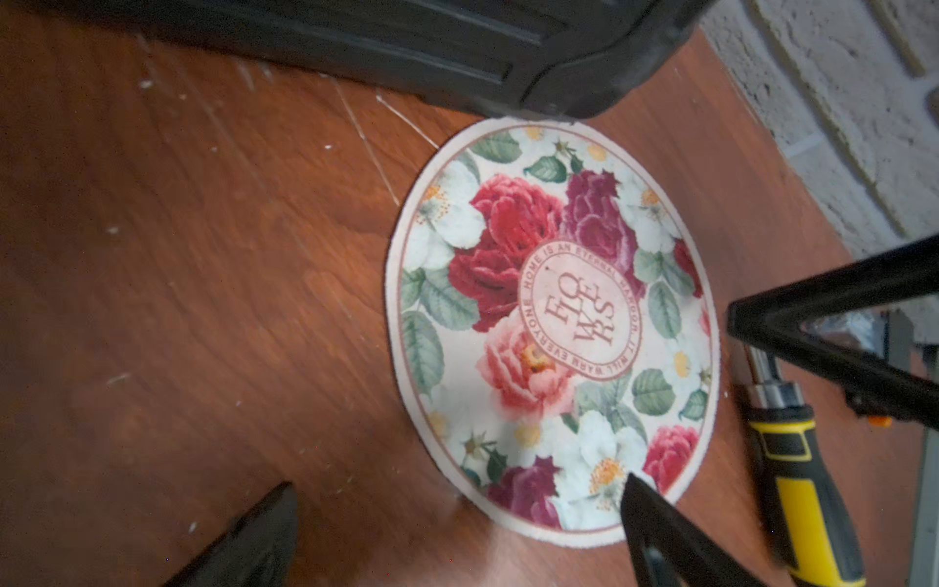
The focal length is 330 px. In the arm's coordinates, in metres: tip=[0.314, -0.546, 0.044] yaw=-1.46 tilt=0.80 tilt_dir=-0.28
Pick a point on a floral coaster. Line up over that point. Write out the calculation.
Floral coaster: pixel (552, 328)
Going straight down, the gripper lands at: (439, 471)
Offset right in the image: about 0.050 m
Offset up in the image: about 0.051 m
Image right, in the arm's axes = (cos(yaw), sin(yaw)) = (cos(-1.46), sin(-1.46)) = (0.111, -0.994)
Image up, in the arm's axes = (-sin(yaw), cos(yaw)) = (0.994, 0.111)
Move = offset right * image right + offset up * image up = 0.050 * (0.111, -0.994) + 0.051 * (0.994, 0.111) = (0.056, -0.044) m
Goal = tip + move = (0.314, -0.546) + (0.056, -0.044) = (0.370, -0.590) m
Length of the move = sqrt(0.056^2 + (-0.044)^2) = 0.071 m
Lined up before the move (within 0.02 m)? 0.071 >= 0.02, so no
